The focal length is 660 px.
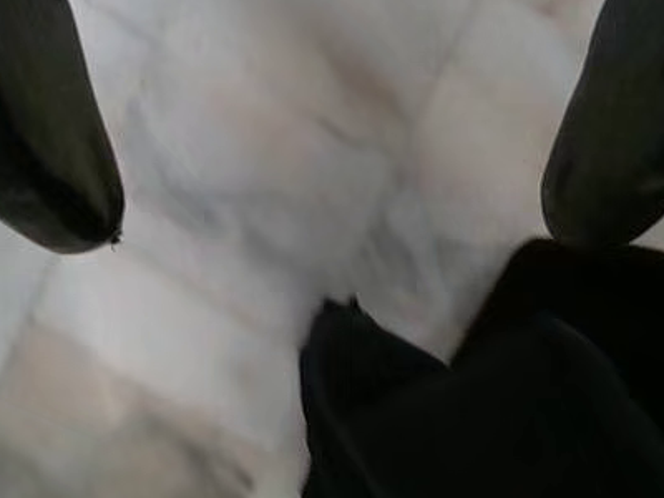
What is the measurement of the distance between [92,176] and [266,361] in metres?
0.67

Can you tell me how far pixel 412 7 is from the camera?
0.69m

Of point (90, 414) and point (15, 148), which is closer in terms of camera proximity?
point (15, 148)

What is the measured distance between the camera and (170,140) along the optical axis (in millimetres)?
661

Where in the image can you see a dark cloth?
(576, 483)

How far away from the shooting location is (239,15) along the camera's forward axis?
650 mm

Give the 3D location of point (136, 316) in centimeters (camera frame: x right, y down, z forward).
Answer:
(-20.8, 7.2, 69.3)

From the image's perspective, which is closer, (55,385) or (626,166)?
(626,166)

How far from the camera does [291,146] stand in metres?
0.69

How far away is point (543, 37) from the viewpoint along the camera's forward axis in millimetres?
732

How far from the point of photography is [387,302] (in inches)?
30.13

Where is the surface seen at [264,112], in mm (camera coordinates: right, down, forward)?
(-69, -139, 677)

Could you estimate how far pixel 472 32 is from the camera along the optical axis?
711 mm

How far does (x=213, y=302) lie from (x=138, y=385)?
0.12m

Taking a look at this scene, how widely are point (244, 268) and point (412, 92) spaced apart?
0.850 ft

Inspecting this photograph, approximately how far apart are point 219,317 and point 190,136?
19.6 centimetres

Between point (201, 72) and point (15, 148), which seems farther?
point (201, 72)

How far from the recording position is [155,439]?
0.73 metres
